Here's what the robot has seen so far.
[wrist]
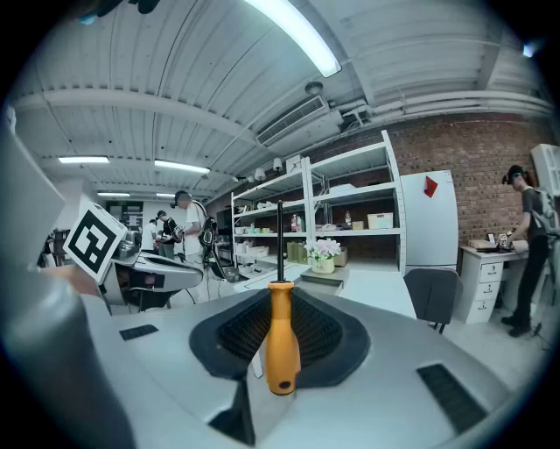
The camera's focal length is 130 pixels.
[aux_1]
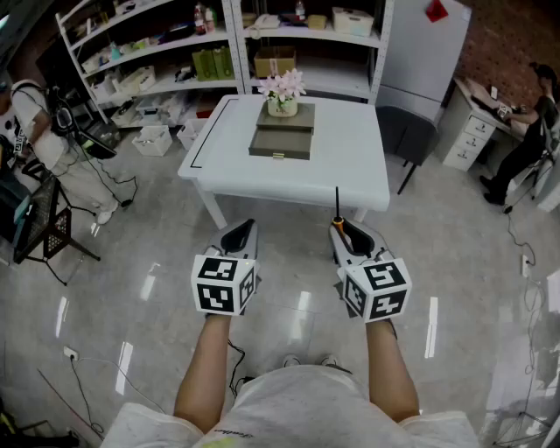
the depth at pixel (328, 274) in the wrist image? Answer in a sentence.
The picture puts pixel (328, 274) in the wrist image at a depth of 0.65 metres.
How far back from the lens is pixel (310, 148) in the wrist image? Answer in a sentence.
The camera is separated from pixel (310, 148) in the wrist image by 2.11 metres.
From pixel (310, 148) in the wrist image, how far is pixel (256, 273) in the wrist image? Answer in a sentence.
The vector from pixel (310, 148) in the wrist image to pixel (256, 273) in the wrist image has a length of 2.39 metres.
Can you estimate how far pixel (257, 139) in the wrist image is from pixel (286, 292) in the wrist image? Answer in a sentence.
The Euclidean distance from pixel (286, 292) in the wrist image to pixel (257, 139) in the wrist image measures 2.48 metres.
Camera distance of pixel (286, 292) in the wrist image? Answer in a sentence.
From the lens, pixel (286, 292) in the wrist image is about 0.10 metres away.
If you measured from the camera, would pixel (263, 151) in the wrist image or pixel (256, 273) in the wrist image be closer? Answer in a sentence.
Out of pixel (263, 151) in the wrist image and pixel (256, 273) in the wrist image, closest to the camera is pixel (256, 273) in the wrist image.
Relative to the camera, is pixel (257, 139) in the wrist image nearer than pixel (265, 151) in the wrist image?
yes
